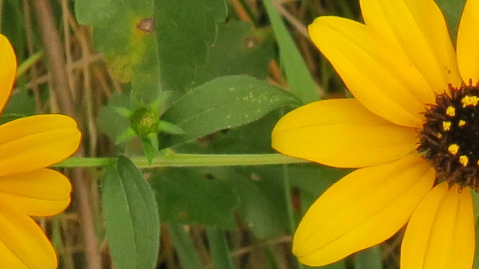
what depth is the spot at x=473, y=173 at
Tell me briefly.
The spot at x=473, y=173 is at a depth of 17.9 centimetres.
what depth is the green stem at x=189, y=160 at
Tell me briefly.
The green stem at x=189, y=160 is at a depth of 18.8 centimetres.
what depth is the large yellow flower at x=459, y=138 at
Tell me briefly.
The large yellow flower at x=459, y=138 is at a depth of 17.9 centimetres.
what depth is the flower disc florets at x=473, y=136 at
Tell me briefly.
The flower disc florets at x=473, y=136 is at a depth of 17.8 centimetres.
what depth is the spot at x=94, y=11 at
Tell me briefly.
The spot at x=94, y=11 is at a depth of 21.0 centimetres.
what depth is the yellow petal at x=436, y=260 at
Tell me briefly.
The yellow petal at x=436, y=260 is at a depth of 18.0 centimetres.
